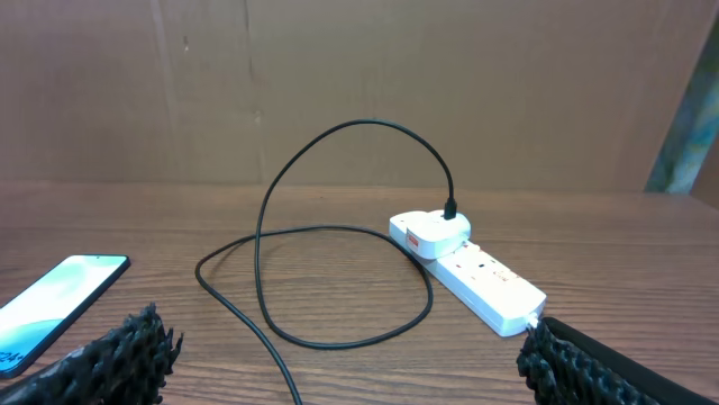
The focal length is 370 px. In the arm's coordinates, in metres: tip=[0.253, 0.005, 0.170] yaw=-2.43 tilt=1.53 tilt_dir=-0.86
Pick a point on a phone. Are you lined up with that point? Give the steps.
Phone: pixel (41, 313)
Spot straight below the gripper: below the image
Gap right in the image: about -0.298 m
Gap up in the image: about 0.188 m
Image right, in the arm's axes = (cos(yaw), sin(yaw)) = (cos(-2.43), sin(-2.43)) = (-0.757, -0.653)
Image up, in the arm's axes = (-sin(yaw), cos(yaw)) = (0.653, -0.757)
Move = gap right * image right + gap up * image up = -0.298 * (-0.757, -0.653) + 0.188 * (0.653, -0.757) = (0.348, 0.052) m
Target = tip + move = (0.253, 0.005) + (0.348, 0.052) = (0.601, 0.057) m
Distance to move = sqrt(0.348^2 + 0.052^2) = 0.352 m
Lined up (within 0.02 m)? 0.352 >= 0.02, so no
